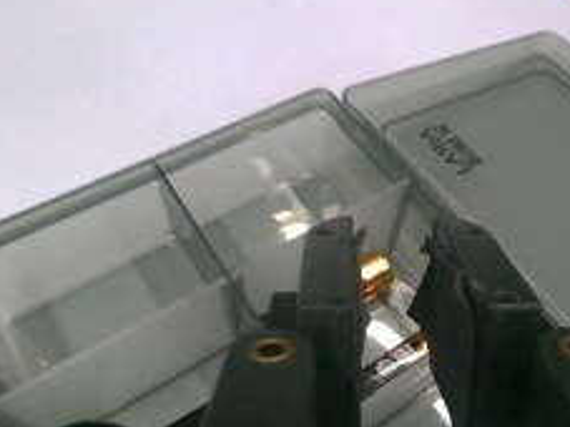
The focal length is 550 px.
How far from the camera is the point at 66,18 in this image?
0.282 metres

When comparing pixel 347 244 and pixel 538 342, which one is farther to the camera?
pixel 347 244

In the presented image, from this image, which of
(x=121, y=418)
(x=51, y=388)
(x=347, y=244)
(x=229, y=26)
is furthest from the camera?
(x=229, y=26)

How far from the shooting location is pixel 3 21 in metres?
0.281

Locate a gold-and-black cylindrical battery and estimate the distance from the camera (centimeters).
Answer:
(375, 275), 18.1 centimeters

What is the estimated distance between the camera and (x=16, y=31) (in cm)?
27.6

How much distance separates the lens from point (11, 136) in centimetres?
23.8

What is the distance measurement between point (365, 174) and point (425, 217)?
0.109 ft

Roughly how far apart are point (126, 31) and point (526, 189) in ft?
0.659

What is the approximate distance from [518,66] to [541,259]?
0.339ft

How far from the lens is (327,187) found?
0.220 meters

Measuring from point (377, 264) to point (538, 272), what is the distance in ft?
0.205

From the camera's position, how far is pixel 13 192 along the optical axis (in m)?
0.221

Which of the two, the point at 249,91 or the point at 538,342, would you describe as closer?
the point at 538,342

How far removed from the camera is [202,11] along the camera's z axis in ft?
0.940

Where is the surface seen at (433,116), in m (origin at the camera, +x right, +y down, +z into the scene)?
(0.064, -0.041, 0.229)

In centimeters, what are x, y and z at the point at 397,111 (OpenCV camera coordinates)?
(4.8, -4.3, 22.9)

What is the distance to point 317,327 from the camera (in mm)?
76
